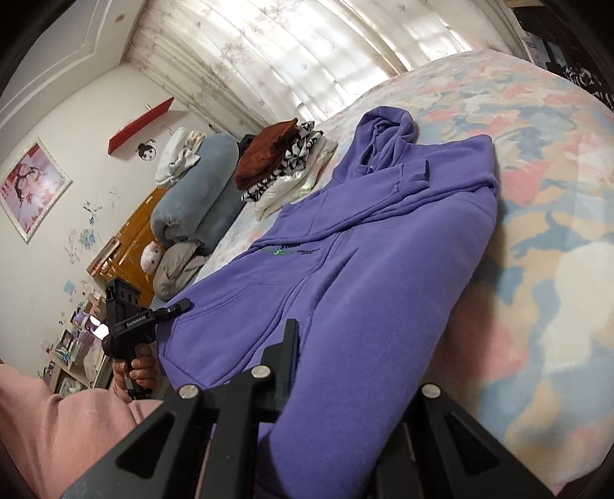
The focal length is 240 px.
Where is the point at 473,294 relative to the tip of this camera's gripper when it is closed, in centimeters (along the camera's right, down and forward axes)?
(16.1, -0.7, 5.8)

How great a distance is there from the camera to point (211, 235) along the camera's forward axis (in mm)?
1105

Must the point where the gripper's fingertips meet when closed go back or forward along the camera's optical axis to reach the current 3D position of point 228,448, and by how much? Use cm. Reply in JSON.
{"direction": "back", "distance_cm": 8.6}

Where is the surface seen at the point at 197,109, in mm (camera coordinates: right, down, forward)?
(-957, -1334, 1539)

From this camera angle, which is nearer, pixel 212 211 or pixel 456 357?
pixel 456 357

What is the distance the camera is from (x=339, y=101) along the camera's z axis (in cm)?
132.1

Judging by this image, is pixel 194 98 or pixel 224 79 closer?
pixel 224 79

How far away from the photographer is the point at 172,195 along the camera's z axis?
0.972 m

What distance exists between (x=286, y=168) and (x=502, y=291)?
659mm

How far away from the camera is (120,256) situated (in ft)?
3.637

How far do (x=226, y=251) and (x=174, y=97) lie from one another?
5.930 feet

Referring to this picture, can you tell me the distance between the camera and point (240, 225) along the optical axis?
3.318ft

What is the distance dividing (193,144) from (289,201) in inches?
31.16

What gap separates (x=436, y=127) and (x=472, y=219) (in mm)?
436

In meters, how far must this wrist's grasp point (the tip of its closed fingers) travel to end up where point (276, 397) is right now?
0.061

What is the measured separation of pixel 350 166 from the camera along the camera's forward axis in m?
0.558

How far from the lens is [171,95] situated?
144.9 centimetres

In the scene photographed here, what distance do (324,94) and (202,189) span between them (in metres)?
1.054

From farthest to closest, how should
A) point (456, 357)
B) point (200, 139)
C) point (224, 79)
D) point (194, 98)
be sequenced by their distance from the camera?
1. point (194, 98)
2. point (224, 79)
3. point (200, 139)
4. point (456, 357)

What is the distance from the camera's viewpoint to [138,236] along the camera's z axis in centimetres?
120.1

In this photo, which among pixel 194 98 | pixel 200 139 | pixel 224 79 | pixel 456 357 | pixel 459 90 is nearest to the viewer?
pixel 456 357

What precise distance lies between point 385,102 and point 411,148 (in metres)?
0.568

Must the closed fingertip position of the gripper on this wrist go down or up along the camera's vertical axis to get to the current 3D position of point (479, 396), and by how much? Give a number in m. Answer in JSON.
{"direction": "down", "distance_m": 0.072}

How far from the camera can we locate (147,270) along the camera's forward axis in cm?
108.4

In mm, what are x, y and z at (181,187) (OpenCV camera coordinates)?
(-618, -372, 987)

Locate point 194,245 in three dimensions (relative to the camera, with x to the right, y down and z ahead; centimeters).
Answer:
(-58.7, -9.2, 111.5)

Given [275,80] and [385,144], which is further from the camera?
[275,80]
